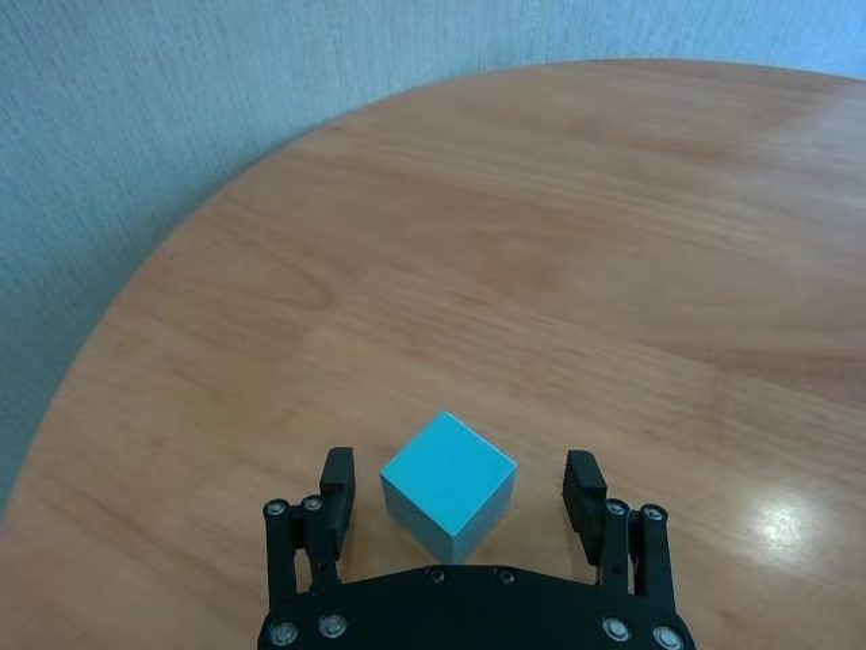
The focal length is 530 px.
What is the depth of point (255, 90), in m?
0.33
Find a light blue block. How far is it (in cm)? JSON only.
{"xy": [448, 485], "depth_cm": 15.6}
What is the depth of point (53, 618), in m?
0.16
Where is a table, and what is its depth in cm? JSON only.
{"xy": [541, 243], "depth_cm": 27.3}
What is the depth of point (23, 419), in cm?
36.0
